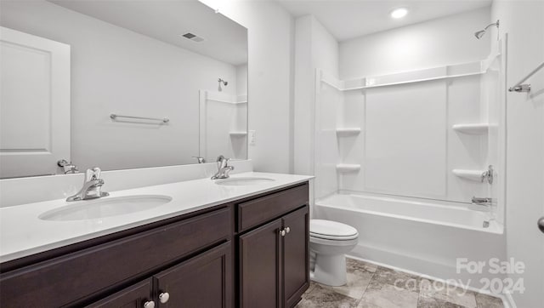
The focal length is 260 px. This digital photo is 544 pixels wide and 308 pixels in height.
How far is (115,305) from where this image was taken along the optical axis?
72cm

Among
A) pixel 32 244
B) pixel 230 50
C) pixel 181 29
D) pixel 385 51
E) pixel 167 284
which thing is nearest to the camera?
pixel 32 244

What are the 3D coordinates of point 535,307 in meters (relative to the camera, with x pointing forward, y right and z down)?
(1.33, 1.36, 0.80)

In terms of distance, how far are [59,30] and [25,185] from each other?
2.18ft

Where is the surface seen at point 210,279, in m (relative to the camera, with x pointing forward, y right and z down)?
(1.04, -0.25, 0.51)

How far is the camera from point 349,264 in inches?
97.7

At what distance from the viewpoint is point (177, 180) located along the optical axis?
157cm

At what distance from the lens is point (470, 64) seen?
263 centimetres

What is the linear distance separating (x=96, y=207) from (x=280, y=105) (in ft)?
6.07

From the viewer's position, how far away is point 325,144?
9.64 ft

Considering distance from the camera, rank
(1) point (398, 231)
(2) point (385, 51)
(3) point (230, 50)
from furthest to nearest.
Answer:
(2) point (385, 51), (1) point (398, 231), (3) point (230, 50)

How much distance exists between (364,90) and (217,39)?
2.10m

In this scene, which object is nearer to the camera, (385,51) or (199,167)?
(199,167)

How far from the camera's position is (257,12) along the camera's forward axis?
2229mm

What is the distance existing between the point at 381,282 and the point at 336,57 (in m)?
2.62

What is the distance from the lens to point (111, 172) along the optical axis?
124 centimetres

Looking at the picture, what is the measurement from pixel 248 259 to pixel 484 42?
3101mm

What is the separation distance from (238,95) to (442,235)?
6.81ft

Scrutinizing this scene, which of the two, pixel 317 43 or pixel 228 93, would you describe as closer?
pixel 228 93

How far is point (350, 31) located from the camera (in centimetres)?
309

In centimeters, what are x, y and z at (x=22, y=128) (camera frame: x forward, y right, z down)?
(99, -97, -10)

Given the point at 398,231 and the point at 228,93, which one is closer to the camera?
the point at 228,93

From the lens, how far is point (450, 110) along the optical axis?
276cm
